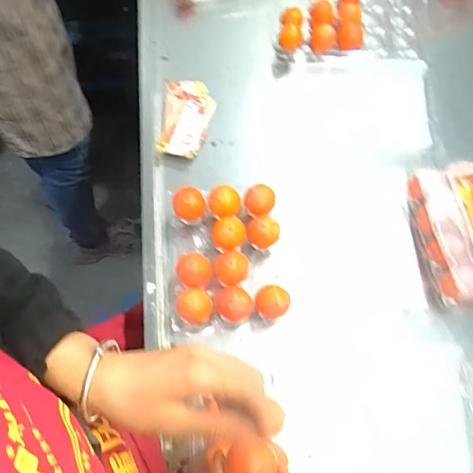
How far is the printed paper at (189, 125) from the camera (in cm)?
65.8
